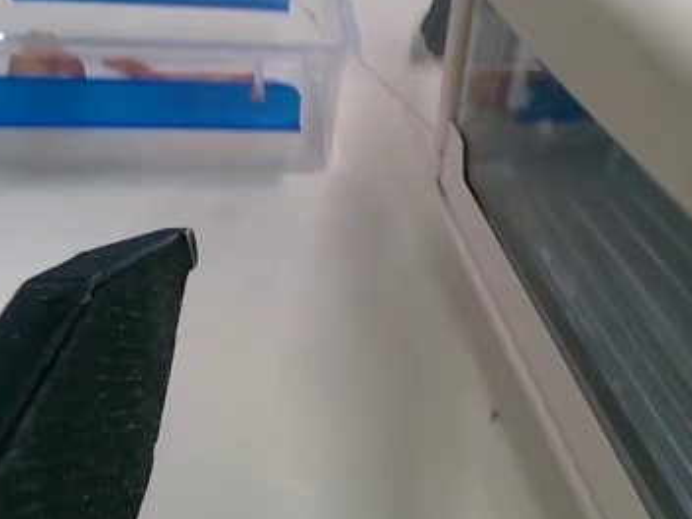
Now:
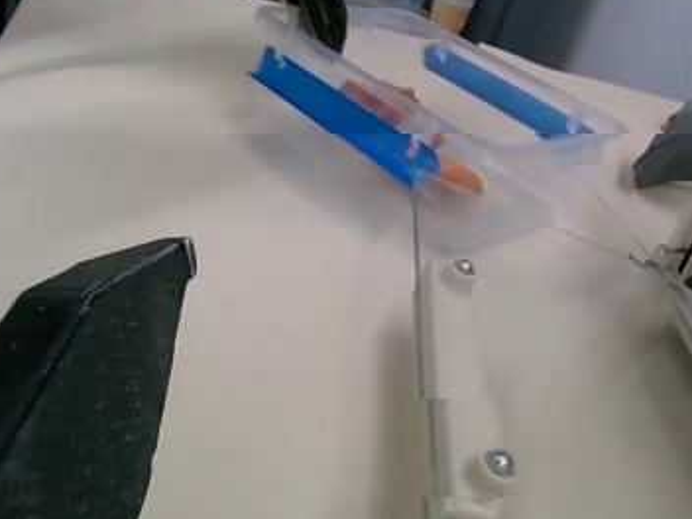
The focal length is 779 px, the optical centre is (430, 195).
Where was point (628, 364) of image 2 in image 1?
[403, 304]
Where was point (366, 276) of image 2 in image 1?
hidden
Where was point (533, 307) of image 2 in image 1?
[282, 263]
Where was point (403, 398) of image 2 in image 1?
hidden
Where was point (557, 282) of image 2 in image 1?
[317, 215]
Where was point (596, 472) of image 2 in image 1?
[348, 485]
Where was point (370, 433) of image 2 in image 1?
out of view
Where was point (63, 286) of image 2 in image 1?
on the gripper
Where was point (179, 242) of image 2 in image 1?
on the gripper
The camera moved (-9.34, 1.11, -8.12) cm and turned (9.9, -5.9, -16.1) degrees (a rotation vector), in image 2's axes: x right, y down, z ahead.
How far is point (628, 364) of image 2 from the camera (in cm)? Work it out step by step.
Same point in image 1: (403, 304)
Lens distortion: small
Without the rotation = (403, 304) rotated by (-9.9, 5.9, 16.1) degrees = (433, 443)
Disparity in x = 433 - 628 = -195 px
Pixels from centre = 433 - 430 = 3 px
Depth = (focal length * move right - pixels from centre * move ahead) / disparity = (779 * (-9.34) - 3 * (-8.12)) / (-195) = (-7275.86 - (-24.36)) / (-195) = -7251.5 / (-195) = 37.2 cm
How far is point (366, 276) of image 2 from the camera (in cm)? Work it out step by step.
Same point in image 1: hidden, so can't triangulate
Estimated depth: about 37.6 cm
